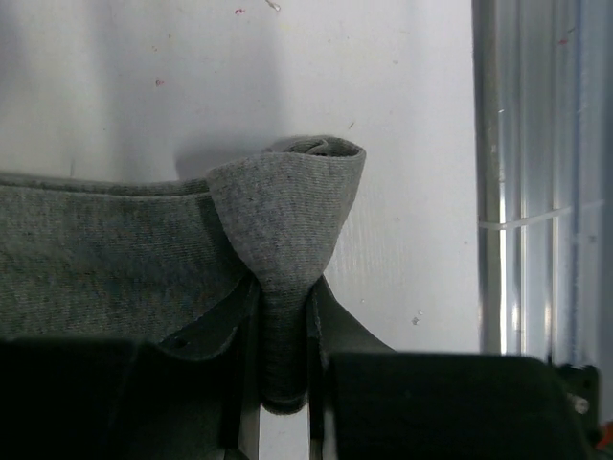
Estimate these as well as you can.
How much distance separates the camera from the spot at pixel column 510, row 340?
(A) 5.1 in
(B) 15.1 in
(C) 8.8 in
C
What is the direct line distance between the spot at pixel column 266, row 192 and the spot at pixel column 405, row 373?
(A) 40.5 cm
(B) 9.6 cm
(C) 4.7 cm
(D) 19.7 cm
B
